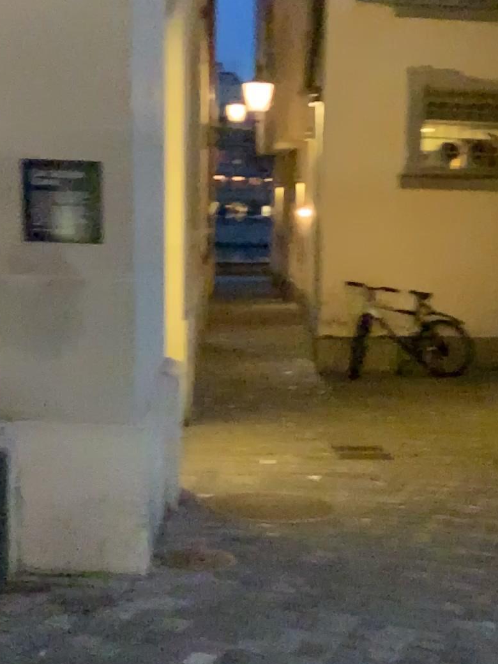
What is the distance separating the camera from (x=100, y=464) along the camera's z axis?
369 cm

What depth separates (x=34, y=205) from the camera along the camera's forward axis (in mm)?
3595

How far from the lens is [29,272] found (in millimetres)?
3631

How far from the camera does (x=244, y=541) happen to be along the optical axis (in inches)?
169

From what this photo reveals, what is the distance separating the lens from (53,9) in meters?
3.51

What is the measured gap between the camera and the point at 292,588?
3709 mm

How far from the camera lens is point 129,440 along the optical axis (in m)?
3.69

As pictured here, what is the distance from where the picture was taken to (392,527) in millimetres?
4592
